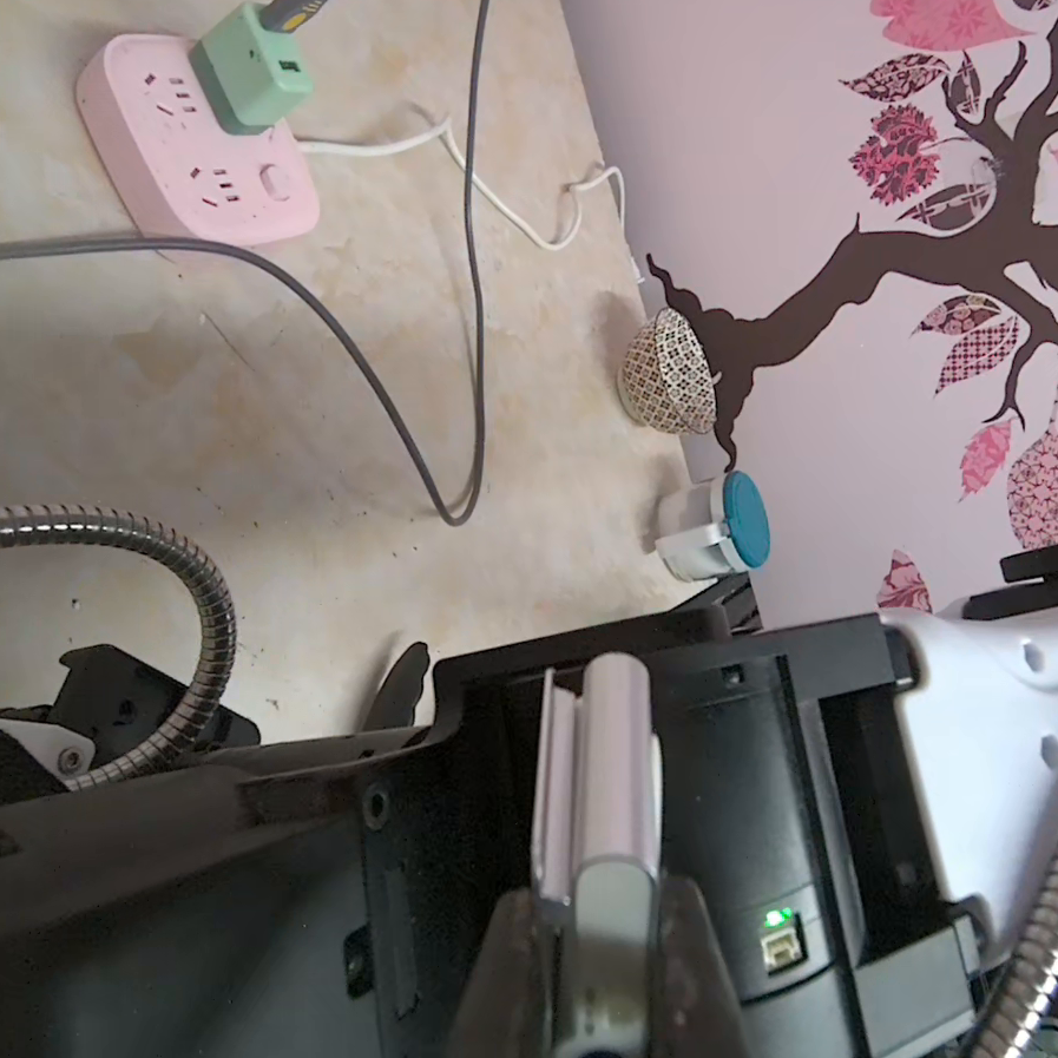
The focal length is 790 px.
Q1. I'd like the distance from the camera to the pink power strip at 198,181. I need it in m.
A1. around 0.369 metres

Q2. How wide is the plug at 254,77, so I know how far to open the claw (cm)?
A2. around 5.1 centimetres

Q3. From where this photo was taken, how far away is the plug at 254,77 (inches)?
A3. around 14.5 inches

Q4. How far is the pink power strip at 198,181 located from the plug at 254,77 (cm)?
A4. around 5.2 centimetres

